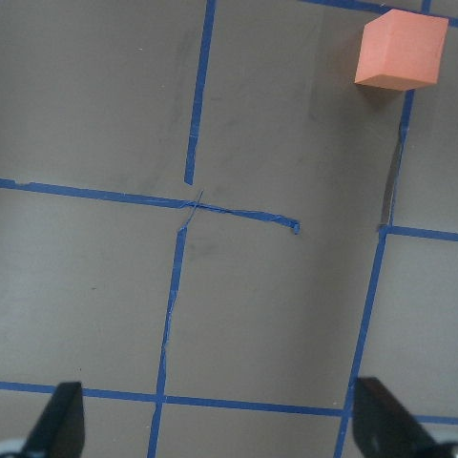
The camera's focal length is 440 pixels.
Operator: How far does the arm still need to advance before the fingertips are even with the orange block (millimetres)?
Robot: 295
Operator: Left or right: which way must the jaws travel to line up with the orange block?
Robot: right
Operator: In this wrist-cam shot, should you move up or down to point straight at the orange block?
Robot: up
